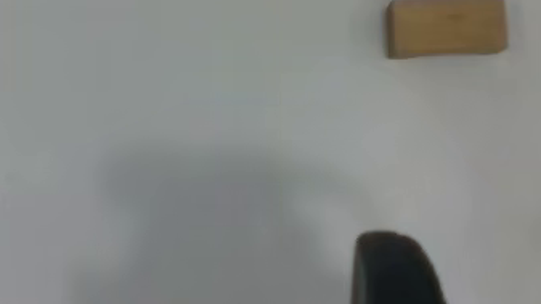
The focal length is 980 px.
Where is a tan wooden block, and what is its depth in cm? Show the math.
Location: (455, 24)
Endpoints: (388, 29), (506, 23)
Apparent span = √((506 - 388)² + (29 - 23)²) = 118 px
Physical span ≈ 6.4 cm
Distance from the camera = focal length × physical span / apparent span = 980 × 6.4 / 118 = 53.2 cm
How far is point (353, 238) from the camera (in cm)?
56.4
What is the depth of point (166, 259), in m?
0.57
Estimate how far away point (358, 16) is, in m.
0.58
